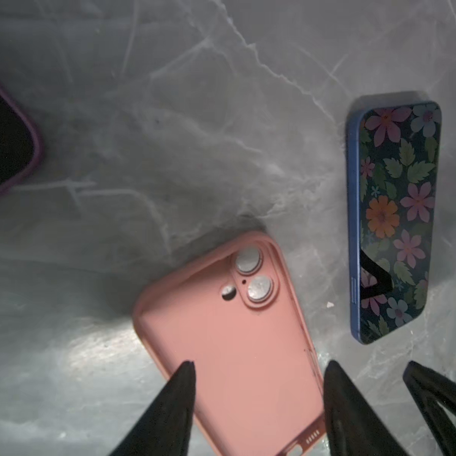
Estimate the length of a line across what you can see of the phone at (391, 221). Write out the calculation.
Real size ≈ 14.3 cm
Endpoints: (388, 333), (395, 106)
Apparent size = √((395 − 388)² + (333 − 106)²) = 227 px
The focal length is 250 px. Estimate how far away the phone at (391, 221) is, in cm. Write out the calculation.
Distance = focal length × real size / apparent size = 250 × 14.3 / 227 = 15.7 cm
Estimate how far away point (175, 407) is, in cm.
6.7
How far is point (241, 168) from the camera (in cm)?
12.3
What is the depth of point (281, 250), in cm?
14.1
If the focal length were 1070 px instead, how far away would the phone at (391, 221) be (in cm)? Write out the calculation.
Distance = focal length × real size / apparent size = 1070 × 14.3 / 227 = 67.4 cm
